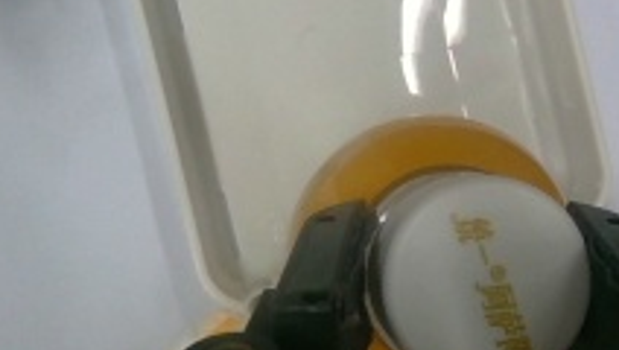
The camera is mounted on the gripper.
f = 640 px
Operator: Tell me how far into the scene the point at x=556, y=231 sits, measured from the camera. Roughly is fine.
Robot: 0.09 metres
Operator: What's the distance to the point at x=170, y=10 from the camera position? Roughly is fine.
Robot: 0.33 metres
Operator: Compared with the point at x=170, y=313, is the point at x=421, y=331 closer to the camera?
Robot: Yes
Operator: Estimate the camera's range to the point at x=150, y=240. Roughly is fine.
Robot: 0.32 metres
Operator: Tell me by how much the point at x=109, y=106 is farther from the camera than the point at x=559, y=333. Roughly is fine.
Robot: 0.24 metres
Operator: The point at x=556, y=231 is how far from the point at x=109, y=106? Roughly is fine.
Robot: 0.28 metres
